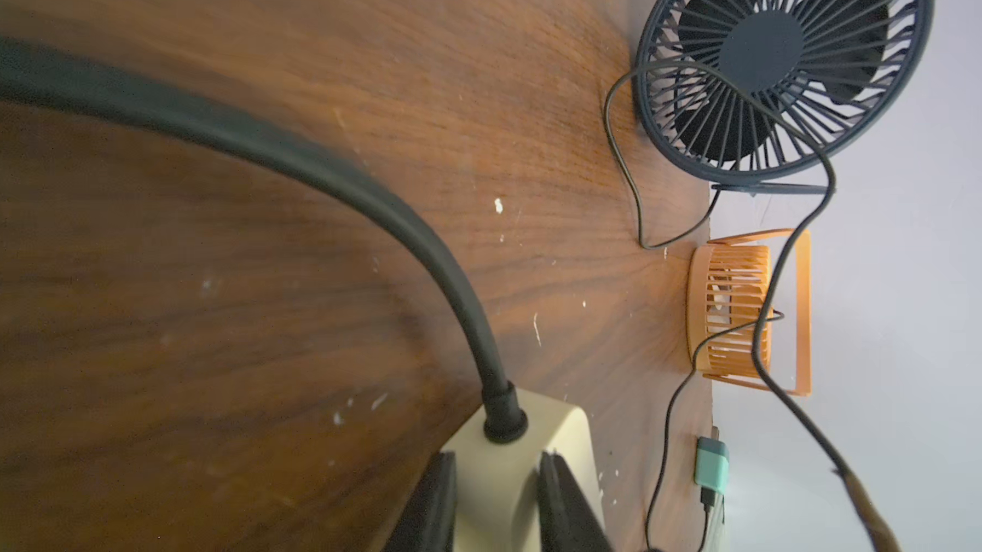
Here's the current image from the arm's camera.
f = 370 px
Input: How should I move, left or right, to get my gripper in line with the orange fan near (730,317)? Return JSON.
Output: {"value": "right"}
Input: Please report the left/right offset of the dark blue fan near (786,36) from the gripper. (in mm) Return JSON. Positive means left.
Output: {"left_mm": -160}
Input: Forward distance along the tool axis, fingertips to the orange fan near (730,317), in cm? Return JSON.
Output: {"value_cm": 22.2}
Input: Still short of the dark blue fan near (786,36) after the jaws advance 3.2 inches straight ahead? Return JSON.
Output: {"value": true}
